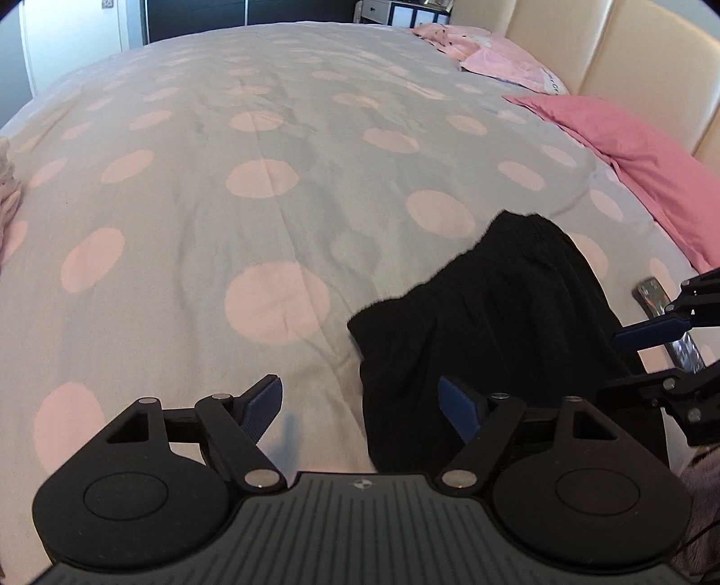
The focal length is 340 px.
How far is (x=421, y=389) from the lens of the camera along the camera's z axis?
0.528 feet

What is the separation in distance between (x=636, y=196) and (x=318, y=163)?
549 mm

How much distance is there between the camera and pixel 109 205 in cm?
24.2

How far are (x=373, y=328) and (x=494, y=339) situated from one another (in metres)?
0.069

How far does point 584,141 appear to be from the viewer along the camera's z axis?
51.7cm

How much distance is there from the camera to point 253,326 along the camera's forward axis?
0.195 m

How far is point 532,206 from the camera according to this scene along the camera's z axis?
12.82 inches

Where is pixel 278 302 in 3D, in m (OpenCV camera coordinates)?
(-0.053, 0.002, 0.208)

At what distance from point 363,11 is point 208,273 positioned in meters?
2.003

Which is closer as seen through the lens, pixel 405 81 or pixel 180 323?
pixel 180 323

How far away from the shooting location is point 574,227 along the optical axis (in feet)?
1.045

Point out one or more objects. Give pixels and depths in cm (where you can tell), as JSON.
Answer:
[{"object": "black garment", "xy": [486, 324], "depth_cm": 18.0}, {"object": "phone", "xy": [685, 353]}]

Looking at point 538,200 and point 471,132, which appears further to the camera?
point 471,132

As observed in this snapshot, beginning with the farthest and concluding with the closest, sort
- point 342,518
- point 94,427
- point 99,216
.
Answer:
point 99,216, point 94,427, point 342,518

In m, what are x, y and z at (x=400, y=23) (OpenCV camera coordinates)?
(0.179, -1.303, 1.186)

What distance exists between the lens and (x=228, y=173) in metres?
0.285

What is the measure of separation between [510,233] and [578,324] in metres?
0.085

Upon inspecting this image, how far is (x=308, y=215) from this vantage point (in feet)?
0.852
